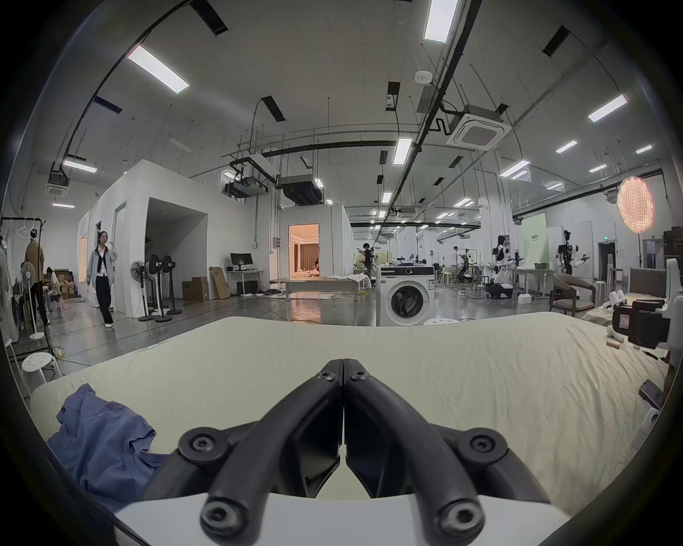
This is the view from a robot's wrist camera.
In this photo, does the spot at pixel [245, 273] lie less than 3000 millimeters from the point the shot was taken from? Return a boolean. False
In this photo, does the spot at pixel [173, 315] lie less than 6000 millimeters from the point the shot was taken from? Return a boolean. True
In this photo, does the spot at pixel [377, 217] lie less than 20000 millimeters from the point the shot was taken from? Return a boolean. True
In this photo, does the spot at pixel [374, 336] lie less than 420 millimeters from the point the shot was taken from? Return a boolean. False
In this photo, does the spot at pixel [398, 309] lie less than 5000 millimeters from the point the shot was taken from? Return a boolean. True
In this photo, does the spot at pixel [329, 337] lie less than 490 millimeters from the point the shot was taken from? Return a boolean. False
